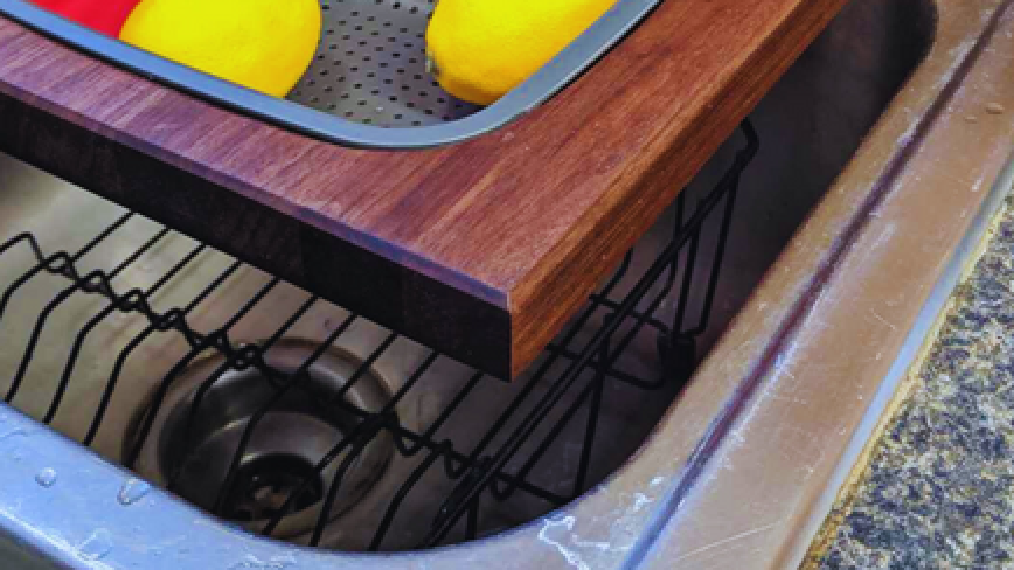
Please report how much more distance separates the camera from the sink drain @ (x=269, y=438) than from the yellow lemon @ (x=517, y=12). (in cm) Roughly is fine.
=> 16 cm.
Which lies at a shorter distance from the camera: point (x=391, y=279) or point (x=183, y=456)?
=> Point (x=391, y=279).
Judge whether point (x=550, y=117) lies more than 200 cm away from the camera. Write 1 for yes and 0 for no.
=> 0
In this image, is point (x=297, y=146) over 100 cm away from the camera? Write 1 for yes and 0 for no.
=> 0
Checking: how far is the yellow lemon @ (x=517, y=12) from the sink drain @ (x=269, y=438), in cm? Roughly is fine.
=> 26 cm.
Straight-line distance, point (x=297, y=146) to point (x=550, y=117), in cm? Roughly is fine.
=> 8 cm.
